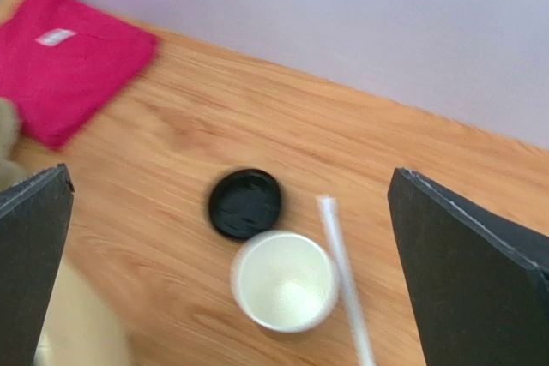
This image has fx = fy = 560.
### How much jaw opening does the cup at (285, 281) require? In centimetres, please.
Best guess: 9.2 centimetres.

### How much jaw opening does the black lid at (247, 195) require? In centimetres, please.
Best guess: 8.3 centimetres.

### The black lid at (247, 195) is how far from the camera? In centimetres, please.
Depth: 63.5 centimetres.

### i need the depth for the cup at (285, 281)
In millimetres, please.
It's roughly 484 millimetres from the lens.

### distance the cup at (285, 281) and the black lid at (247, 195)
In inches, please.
Somewhere around 6.4 inches.

